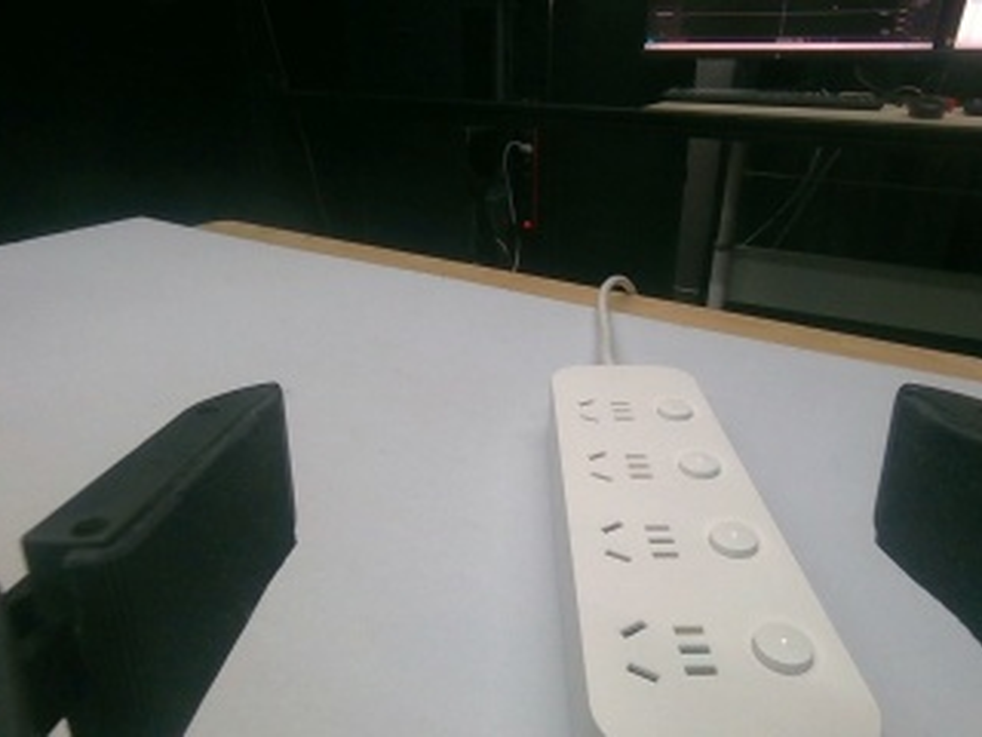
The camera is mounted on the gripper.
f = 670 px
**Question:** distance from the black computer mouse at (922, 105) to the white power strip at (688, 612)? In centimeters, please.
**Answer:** 136.1 cm

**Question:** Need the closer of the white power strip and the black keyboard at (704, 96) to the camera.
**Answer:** the white power strip

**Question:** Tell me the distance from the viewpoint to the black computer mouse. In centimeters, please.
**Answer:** 120.9 cm

